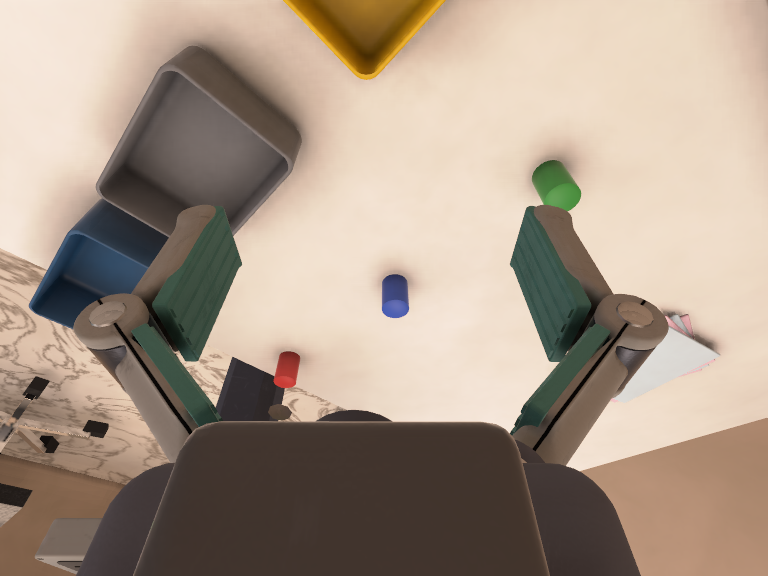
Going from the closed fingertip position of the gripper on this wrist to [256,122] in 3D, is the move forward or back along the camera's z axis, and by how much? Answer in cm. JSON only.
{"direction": "forward", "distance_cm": 11.4}

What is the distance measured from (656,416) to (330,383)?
1.606 feet

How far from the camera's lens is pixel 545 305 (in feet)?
0.370

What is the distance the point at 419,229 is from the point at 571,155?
132mm

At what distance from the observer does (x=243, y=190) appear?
322 mm

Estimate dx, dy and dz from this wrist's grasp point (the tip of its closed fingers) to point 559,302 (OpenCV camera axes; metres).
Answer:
(0.049, 0.022, -0.031)

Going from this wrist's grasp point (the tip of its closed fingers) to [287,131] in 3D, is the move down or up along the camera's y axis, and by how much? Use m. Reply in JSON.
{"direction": "up", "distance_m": 0.090}

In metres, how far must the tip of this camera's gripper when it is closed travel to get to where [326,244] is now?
0.236

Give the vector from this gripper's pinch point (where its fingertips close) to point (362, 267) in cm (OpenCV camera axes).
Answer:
(-1.8, -0.2, 24.9)

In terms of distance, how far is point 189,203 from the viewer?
329mm

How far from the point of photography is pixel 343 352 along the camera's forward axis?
48.1cm

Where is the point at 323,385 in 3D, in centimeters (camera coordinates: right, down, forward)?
(-8.2, 13.2, 53.4)

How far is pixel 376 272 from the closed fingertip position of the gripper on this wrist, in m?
0.254

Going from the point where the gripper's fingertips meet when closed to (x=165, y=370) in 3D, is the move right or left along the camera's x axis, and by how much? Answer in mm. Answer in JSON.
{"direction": "left", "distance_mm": 42}

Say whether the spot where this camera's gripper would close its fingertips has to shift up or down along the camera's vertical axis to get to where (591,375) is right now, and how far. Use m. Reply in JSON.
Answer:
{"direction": "down", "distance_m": 0.036}

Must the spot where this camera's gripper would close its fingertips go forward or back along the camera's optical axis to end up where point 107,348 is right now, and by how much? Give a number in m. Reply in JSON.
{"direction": "back", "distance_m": 0.046}

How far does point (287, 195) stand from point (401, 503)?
32.2 cm

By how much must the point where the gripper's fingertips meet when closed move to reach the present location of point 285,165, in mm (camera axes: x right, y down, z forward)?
(-67, -68, 144)

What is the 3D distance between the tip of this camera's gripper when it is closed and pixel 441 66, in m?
0.183

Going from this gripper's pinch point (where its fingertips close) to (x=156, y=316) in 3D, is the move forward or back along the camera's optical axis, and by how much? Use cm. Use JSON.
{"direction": "back", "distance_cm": 3.2}
